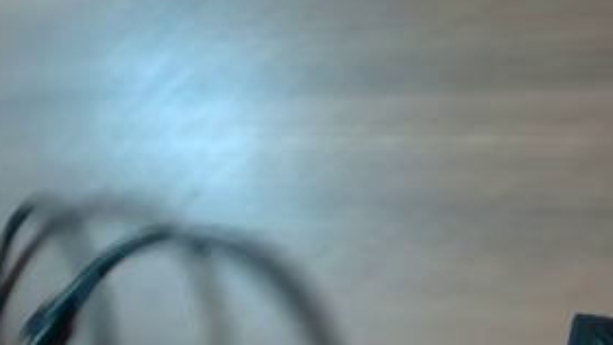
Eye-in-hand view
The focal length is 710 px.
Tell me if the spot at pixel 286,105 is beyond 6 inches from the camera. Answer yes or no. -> yes
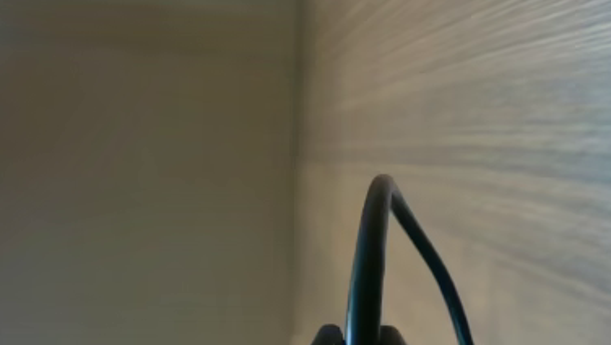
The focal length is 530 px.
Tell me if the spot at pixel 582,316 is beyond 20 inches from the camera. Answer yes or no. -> no
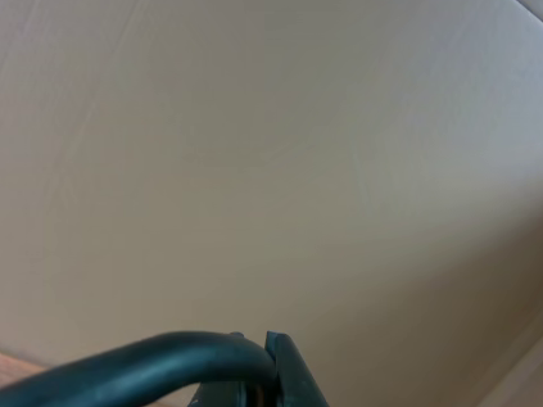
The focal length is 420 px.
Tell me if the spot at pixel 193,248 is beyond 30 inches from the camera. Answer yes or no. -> no
